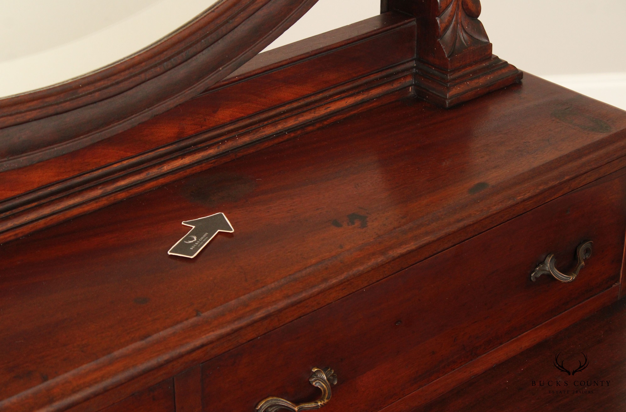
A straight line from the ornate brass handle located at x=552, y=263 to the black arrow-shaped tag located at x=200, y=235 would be 0.45 metres long.
